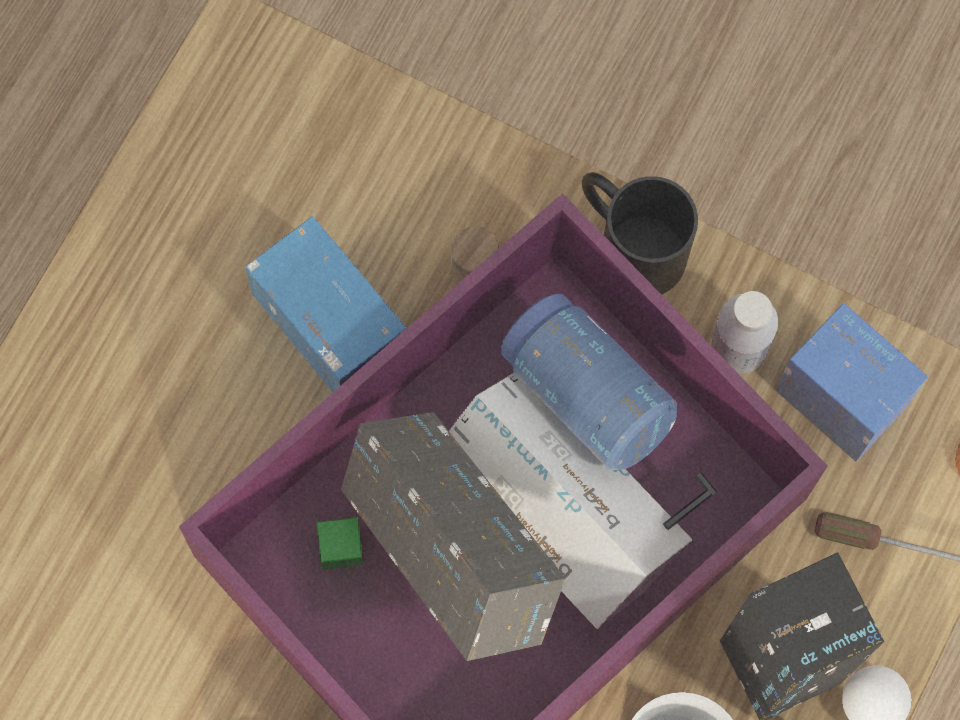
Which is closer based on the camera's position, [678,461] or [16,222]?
[678,461]

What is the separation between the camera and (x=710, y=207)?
9.566 feet

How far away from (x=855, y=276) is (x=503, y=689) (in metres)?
1.04

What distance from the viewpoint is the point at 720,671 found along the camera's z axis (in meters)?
2.02

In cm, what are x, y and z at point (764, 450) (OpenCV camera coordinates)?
(22.7, 7.2, 202.0)

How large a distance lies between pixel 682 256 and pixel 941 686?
36.57 inches

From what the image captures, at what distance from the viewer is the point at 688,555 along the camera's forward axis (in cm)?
204.5

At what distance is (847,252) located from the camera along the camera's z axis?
2.90 meters

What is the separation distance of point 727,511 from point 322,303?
0.37 metres

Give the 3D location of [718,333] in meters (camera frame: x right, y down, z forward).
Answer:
(0.192, -0.021, 2.034)

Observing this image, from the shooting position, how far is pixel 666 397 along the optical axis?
194.7 centimetres

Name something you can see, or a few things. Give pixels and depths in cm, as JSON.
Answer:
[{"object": "box", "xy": [569, 499], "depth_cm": 195.4}, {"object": "jar", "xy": [589, 382], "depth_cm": 194.4}]

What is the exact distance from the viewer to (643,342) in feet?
6.84

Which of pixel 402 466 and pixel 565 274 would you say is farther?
pixel 565 274

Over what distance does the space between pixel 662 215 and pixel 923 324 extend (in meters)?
0.86

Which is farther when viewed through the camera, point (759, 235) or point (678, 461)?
point (759, 235)

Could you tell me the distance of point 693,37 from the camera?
297.2 centimetres

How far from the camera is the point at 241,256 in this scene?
6.929 ft
